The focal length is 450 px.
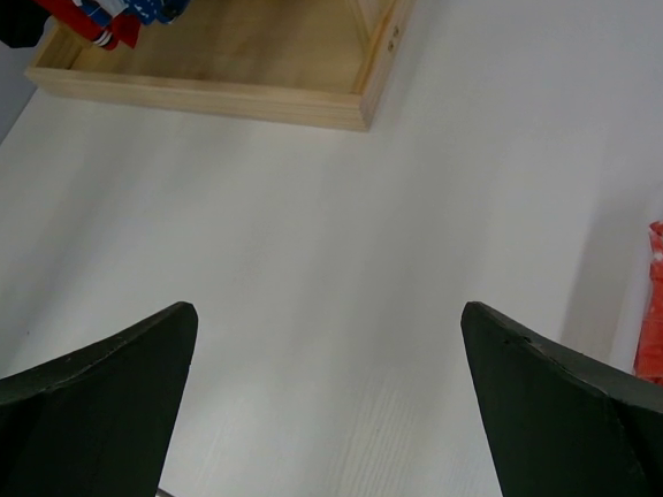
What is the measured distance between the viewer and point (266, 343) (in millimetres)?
474

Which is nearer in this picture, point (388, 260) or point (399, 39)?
point (388, 260)

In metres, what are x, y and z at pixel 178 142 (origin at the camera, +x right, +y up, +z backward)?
(-0.211, 0.147, -0.625)

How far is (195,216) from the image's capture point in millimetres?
566

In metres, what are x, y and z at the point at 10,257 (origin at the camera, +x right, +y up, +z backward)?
(-0.451, -0.012, -0.635)

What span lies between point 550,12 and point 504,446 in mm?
579

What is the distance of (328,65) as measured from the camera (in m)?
0.59

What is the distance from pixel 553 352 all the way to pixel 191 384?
0.45m

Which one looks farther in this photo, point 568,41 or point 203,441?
point 568,41

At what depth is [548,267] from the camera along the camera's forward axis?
42.0cm

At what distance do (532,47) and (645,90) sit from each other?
0.427 feet

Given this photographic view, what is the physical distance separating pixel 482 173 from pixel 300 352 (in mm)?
268

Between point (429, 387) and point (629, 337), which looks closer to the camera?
point (629, 337)

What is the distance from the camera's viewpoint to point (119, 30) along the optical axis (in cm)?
54.6

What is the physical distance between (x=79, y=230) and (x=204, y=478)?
1.227ft

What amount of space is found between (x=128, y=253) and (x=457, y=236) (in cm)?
40.4

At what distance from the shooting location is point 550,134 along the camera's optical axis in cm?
47.2

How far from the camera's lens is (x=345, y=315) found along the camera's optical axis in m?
0.46

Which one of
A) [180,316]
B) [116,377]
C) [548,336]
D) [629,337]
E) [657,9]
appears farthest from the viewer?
[657,9]

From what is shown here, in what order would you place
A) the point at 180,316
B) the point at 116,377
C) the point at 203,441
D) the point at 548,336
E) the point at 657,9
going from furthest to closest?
1. the point at 657,9
2. the point at 203,441
3. the point at 548,336
4. the point at 180,316
5. the point at 116,377

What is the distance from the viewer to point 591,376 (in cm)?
8.4

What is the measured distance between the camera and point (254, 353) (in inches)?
18.66

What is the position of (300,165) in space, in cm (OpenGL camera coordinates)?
(-3.7, 10.1, -54.9)
